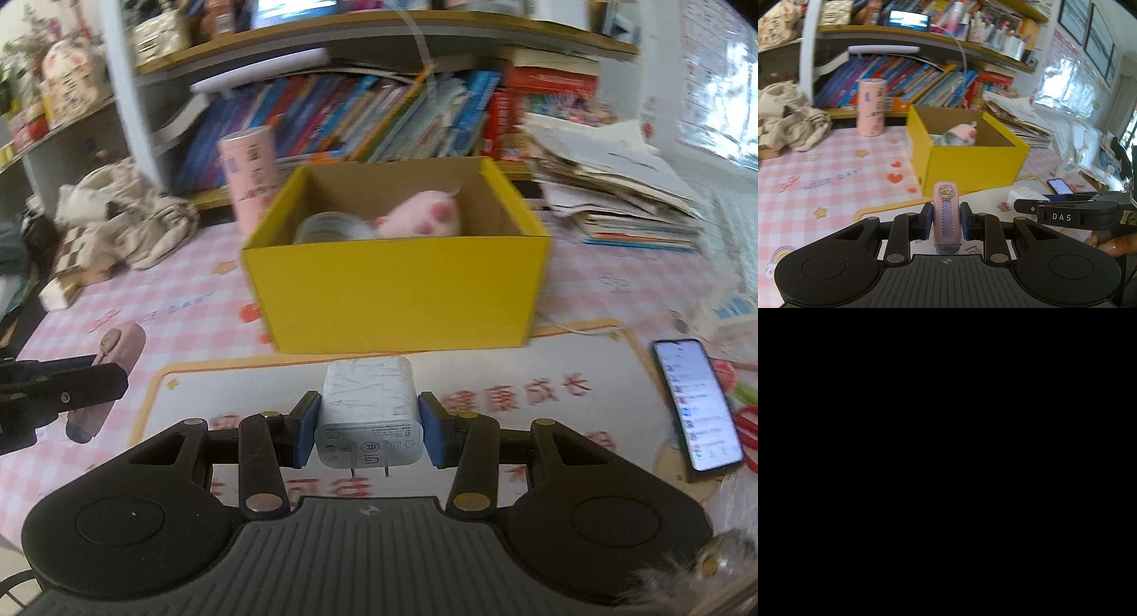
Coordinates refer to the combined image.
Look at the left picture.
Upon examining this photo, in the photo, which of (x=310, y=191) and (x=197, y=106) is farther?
(x=197, y=106)

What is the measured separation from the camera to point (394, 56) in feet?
1.819

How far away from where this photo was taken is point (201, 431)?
82 millimetres

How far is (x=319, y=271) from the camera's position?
27.1cm

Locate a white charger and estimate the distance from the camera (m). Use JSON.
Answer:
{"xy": [370, 410], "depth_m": 0.128}

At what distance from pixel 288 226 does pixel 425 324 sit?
177 mm

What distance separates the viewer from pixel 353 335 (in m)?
0.317

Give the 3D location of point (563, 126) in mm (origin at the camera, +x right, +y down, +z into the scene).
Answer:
(372, -357, 522)

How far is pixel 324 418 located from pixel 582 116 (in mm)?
725

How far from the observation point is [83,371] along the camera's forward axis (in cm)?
12.4

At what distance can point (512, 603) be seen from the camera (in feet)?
0.108

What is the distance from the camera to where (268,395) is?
0.305 m

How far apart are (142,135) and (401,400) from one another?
0.638 m

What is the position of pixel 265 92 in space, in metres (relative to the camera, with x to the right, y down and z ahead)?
(-0.181, -0.404, 0.531)

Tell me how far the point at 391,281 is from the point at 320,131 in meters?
0.452

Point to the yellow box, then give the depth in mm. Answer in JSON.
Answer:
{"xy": [398, 294], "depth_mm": 282}

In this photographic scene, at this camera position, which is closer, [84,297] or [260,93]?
[84,297]

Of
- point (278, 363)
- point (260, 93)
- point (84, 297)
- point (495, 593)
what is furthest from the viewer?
point (260, 93)

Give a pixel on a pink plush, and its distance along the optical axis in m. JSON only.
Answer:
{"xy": [427, 220], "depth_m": 0.395}

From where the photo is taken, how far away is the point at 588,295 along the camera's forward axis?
14.32 inches
